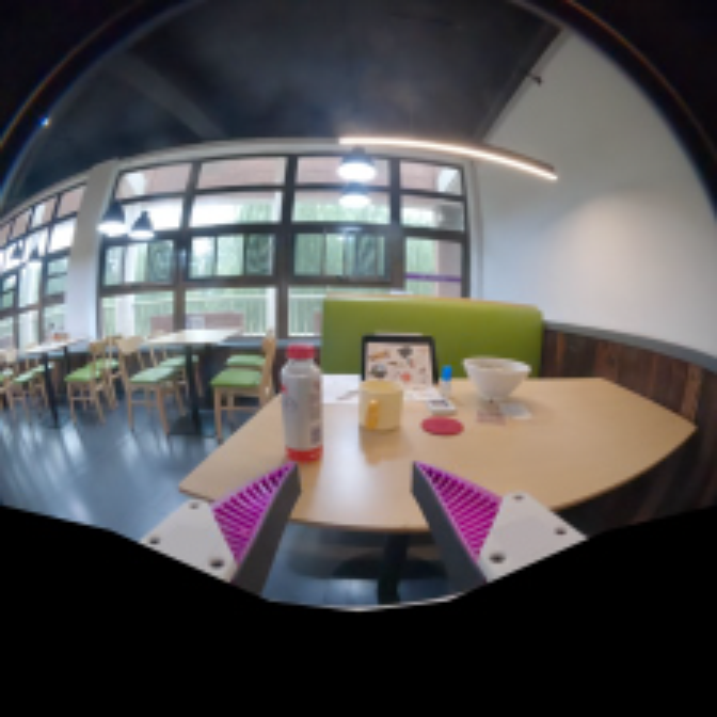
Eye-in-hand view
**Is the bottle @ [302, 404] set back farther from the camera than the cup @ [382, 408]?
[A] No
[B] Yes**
A

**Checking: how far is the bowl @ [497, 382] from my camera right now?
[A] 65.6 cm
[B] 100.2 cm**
A

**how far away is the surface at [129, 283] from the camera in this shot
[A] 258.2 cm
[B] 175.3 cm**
A

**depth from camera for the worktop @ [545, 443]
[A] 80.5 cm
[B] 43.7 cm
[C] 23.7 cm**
B

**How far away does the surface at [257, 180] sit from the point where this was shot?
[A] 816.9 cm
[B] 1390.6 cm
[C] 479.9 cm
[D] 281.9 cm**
D

